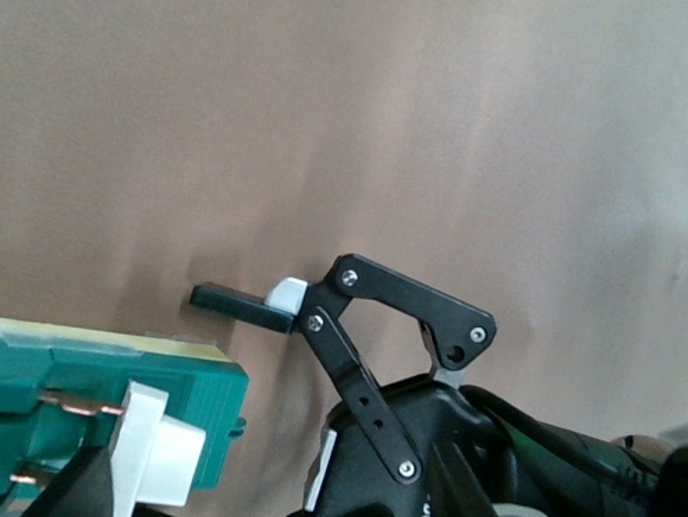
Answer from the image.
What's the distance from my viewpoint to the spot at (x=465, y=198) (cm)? 28.8 centimetres
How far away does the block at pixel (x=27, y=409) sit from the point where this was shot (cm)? 13.0 centimetres
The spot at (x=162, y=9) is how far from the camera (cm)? 17.5 centimetres
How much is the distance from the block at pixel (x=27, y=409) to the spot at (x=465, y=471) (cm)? 11.0 centimetres
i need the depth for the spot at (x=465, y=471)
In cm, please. 13.2 centimetres
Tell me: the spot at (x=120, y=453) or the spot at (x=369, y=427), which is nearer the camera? the spot at (x=120, y=453)
